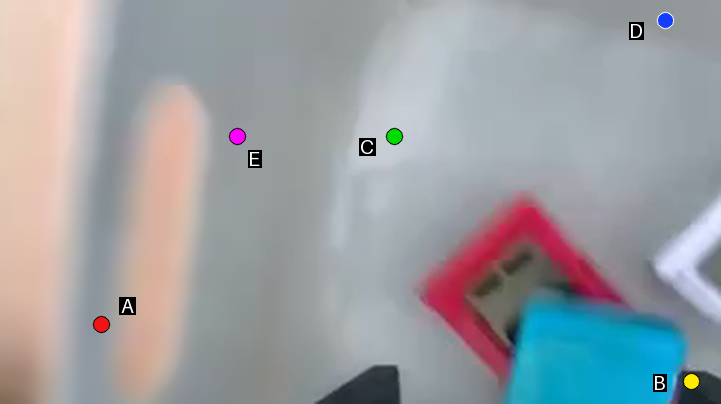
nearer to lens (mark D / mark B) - mark B
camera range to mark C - 18.1 centimeters
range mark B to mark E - 13.1 centimeters
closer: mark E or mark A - mark A
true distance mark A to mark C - 8.7 centimeters
